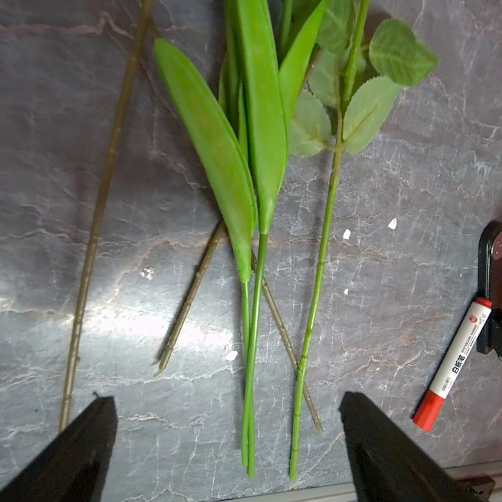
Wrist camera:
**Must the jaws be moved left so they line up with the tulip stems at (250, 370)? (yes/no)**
No

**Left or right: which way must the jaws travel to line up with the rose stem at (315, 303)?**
Right, judging by the image.

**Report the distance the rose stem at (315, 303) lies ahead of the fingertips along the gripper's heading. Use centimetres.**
9.6 centimetres in the pointing direction.

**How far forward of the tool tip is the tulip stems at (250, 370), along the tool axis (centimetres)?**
6.7 centimetres more.

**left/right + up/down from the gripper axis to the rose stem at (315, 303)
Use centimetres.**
Go 5.9 centimetres right and 3.1 centimetres down.

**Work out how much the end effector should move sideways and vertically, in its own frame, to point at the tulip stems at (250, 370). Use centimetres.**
Move 1.4 centimetres right and 5.9 centimetres down.

